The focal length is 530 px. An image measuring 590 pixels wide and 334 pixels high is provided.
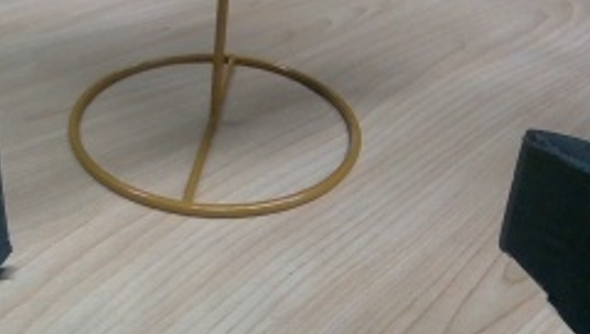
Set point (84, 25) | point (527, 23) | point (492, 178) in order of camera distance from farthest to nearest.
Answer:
point (527, 23) > point (84, 25) > point (492, 178)

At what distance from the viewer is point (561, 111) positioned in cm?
35.3

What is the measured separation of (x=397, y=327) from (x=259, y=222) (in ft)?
0.227

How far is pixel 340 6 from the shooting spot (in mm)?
466

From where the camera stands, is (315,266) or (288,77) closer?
(315,266)

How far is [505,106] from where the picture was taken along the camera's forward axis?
35.1cm

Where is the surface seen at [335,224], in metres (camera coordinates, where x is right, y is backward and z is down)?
(0.016, -0.241, 0.025)

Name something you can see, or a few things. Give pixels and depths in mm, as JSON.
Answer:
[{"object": "stand", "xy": [217, 136], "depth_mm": 284}]

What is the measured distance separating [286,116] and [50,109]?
5.32 inches

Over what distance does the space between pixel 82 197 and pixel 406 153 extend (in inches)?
6.60

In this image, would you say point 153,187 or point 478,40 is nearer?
point 153,187

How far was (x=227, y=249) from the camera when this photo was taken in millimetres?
220

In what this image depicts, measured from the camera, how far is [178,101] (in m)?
0.307

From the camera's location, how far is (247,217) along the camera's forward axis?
0.777 ft

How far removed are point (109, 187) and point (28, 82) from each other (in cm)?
12.0

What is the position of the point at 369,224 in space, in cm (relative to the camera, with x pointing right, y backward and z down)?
(3.1, -24.5, 2.5)

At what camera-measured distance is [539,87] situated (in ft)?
1.239

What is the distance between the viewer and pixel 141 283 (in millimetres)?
198
